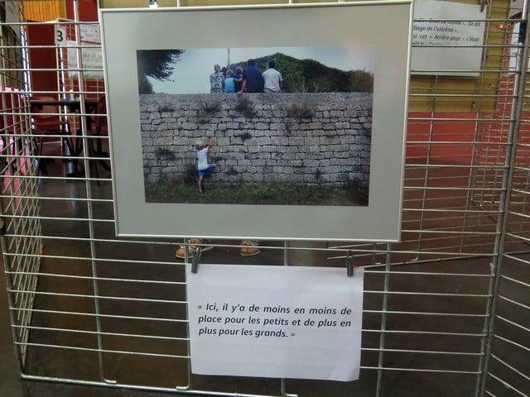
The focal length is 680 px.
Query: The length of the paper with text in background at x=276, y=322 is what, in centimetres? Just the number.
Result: 29.2
